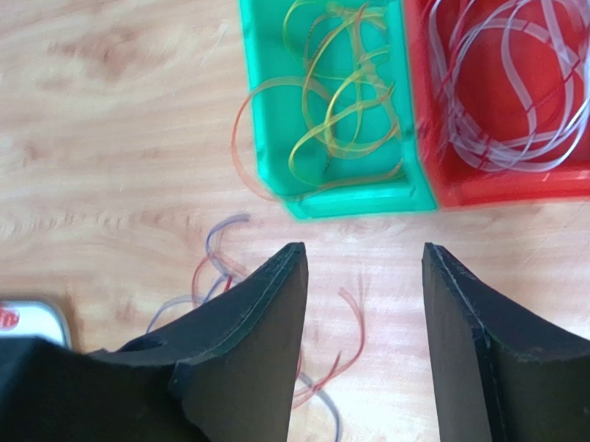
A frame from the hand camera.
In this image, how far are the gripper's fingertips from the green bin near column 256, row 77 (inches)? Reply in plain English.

My estimate: 9 inches.

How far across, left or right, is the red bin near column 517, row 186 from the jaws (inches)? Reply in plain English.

From here, 4 inches to the right.

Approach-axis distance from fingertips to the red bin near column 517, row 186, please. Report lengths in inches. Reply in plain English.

About 5 inches along the axis.

